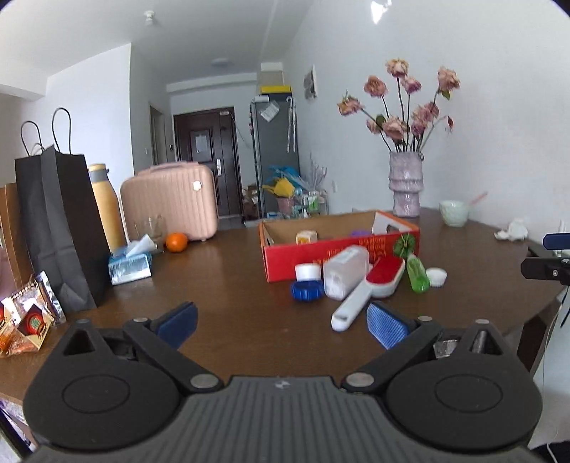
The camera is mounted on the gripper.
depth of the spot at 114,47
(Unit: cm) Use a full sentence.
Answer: The estimated depth of the spot at 114,47 from the camera is 202 cm.
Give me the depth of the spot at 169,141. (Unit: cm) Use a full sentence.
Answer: Looking through the camera, the spot at 169,141 is about 417 cm away.
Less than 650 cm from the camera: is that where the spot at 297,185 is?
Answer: Yes
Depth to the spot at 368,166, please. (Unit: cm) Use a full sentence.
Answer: Seen from the camera, the spot at 368,166 lies at a depth of 159 cm.
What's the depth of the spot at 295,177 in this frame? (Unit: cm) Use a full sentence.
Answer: The camera is separated from the spot at 295,177 by 281 cm.
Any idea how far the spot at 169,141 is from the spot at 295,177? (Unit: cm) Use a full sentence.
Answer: The direct distance between the spot at 169,141 and the spot at 295,177 works out to 275 cm.
